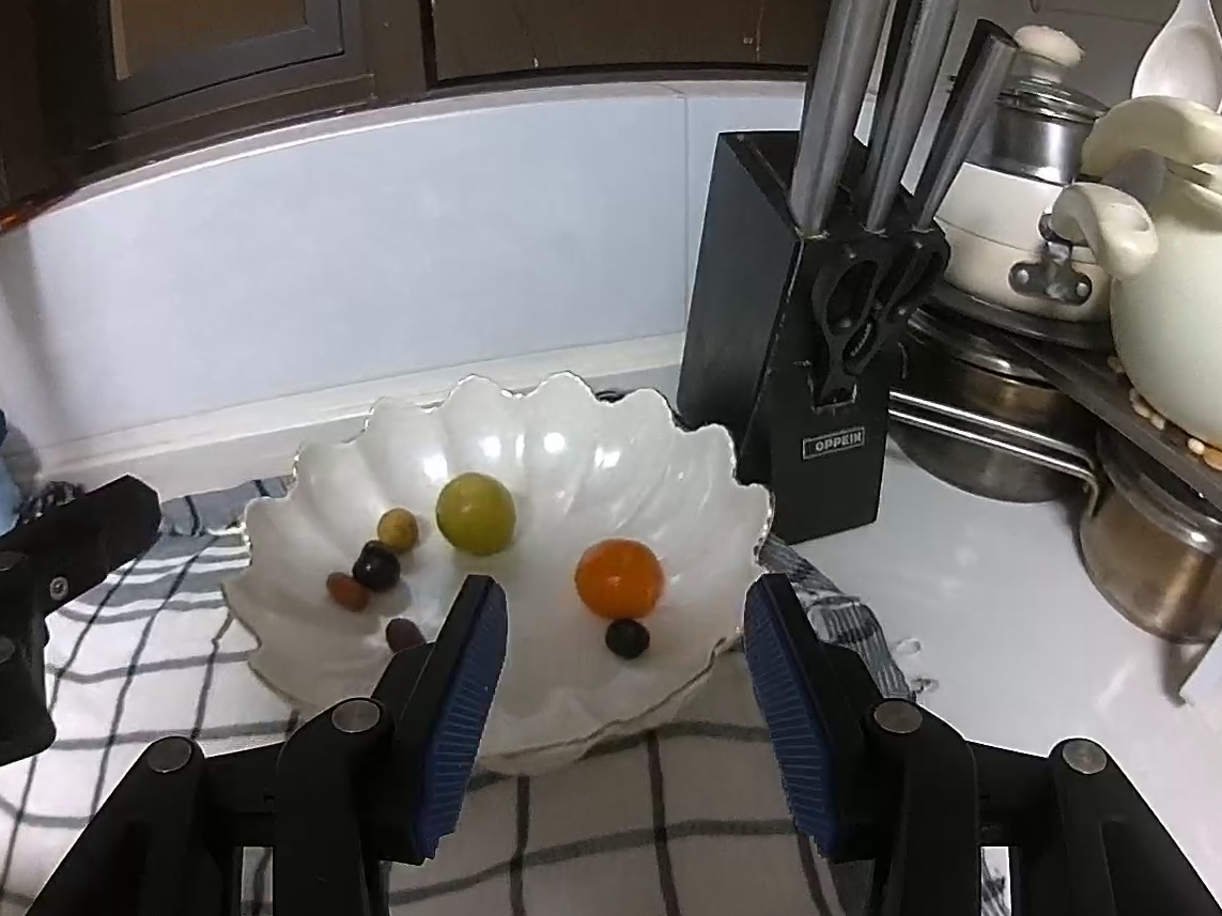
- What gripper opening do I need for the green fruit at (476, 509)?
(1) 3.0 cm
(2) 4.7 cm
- (2)
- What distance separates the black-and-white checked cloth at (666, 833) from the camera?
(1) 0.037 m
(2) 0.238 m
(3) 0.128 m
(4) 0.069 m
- (2)
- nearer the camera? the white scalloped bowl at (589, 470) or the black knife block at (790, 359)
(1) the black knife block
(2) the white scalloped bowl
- (1)
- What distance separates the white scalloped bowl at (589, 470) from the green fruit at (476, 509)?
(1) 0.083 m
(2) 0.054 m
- (1)
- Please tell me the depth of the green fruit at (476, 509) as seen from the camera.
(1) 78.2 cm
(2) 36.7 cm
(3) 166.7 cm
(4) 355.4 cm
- (2)
